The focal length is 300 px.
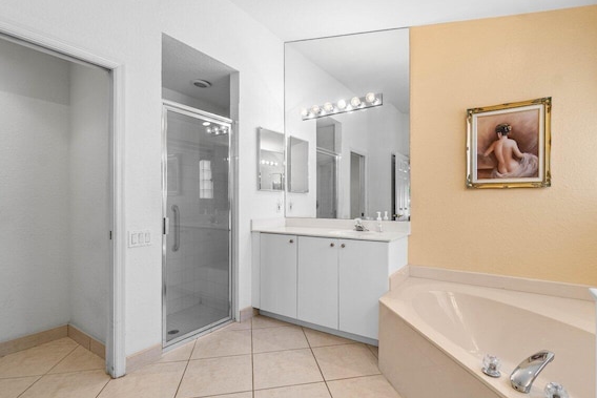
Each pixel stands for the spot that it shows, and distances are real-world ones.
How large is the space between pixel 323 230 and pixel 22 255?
2.41 m

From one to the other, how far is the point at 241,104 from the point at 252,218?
3.53ft

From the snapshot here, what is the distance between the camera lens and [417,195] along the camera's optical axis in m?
2.69

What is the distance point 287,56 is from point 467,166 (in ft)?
7.07

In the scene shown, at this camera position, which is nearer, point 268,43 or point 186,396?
point 186,396

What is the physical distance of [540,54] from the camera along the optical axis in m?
2.29

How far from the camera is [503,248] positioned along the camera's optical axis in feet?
7.84

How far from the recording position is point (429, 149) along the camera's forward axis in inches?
105

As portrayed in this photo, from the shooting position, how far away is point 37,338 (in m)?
2.38

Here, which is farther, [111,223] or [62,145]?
[62,145]

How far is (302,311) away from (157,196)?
1486mm

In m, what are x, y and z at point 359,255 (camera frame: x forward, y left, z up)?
(2.32, -0.48, -0.44)

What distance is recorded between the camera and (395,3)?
2461 mm

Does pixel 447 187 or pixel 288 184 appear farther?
pixel 288 184

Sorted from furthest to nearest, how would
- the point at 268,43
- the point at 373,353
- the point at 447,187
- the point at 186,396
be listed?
the point at 268,43, the point at 447,187, the point at 373,353, the point at 186,396

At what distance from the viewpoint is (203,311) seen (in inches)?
105

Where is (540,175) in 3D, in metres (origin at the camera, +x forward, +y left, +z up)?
(2.26, -1.88, 0.18)

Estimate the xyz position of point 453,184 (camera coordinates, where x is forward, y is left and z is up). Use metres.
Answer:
(2.57, -1.36, 0.13)

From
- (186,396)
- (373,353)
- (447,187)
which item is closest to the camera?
(186,396)

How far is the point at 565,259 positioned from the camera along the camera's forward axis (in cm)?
221

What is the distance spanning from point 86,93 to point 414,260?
3076mm

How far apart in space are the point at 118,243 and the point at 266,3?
2243mm

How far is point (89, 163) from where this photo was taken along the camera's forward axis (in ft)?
7.93
